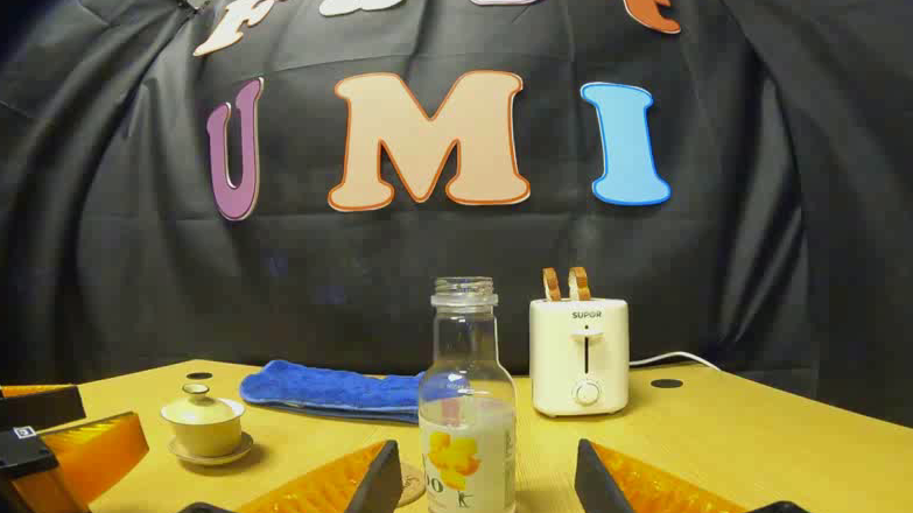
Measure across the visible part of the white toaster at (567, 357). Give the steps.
Actual size ≈ 13.4 cm
Edge pixels: (529, 357), (629, 357)
Size in the image = 629 − 529 = 100 px
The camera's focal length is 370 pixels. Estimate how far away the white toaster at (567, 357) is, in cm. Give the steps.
Distance from the camera = focal length × actual size / size in the image = 370 × 13.4 / 100 = 49.6 cm
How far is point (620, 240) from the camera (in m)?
0.70
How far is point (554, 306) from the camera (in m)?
0.48
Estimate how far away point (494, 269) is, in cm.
69.7
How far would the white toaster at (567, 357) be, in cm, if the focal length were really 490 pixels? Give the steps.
Distance from the camera = focal length × actual size / size in the image = 490 × 13.4 / 100 = 65.7 cm
